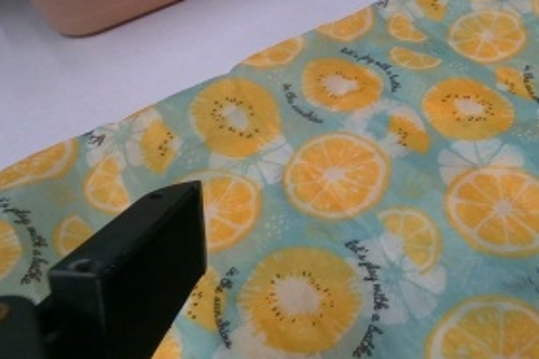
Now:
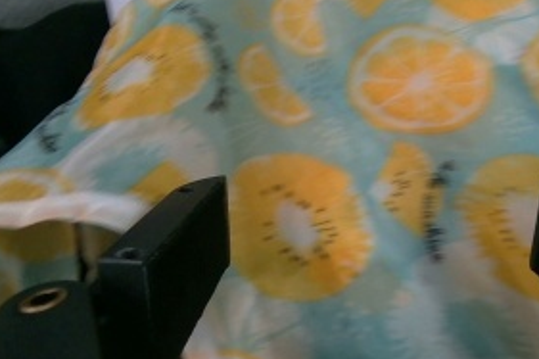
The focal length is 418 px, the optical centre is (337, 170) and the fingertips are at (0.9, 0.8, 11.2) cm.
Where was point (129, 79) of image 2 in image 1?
out of view
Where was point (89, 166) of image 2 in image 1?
out of view
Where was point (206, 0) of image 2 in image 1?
[19, 192]
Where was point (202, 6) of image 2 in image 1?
[15, 198]
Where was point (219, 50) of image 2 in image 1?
[33, 230]
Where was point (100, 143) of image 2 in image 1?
out of view
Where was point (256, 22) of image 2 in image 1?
[69, 198]
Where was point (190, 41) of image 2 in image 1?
[4, 229]
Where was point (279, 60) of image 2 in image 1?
[93, 222]
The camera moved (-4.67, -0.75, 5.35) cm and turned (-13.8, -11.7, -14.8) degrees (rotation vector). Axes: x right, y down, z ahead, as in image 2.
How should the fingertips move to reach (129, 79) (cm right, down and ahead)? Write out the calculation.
Same point in image 1: out of view, so can't triangulate
Depth ≈ 14.1 cm
Right of the camera = (x − centre x) × depth ÷ focal length = (129 − 337) × 14.1 ÷ 418 = -7.0 cm
Down from the camera = (y − centre y) × depth ÷ focal length = (79 − 170) × 14.1 ÷ 418 = -3.1 cm
Offset = (right, down, depth) − fingertips = (-7.0, -3.1, 14.1) − (0.9, 0.8, 11.2) = (-7.9, -3.9, 2.9) cm
Between the fingers? no
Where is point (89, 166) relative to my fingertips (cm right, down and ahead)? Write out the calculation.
Same point in image 1: out of view, so can't triangulate
Depth ≈ 12.9 cm
Right of the camera = (x − centre x) × depth ÷ focal length = (89 − 337) × 12.9 ÷ 418 = -7.7 cm
Down from the camera = (y − centre y) × depth ÷ focal length = (166 − 170) × 12.9 ÷ 418 = -0.1 cm
Offset = (right, down, depth) − fingertips = (-7.7, -0.1, 12.9) − (0.9, 0.8, 11.2) = (-8.6, -0.9, 1.7) cm
Between the fingers? no
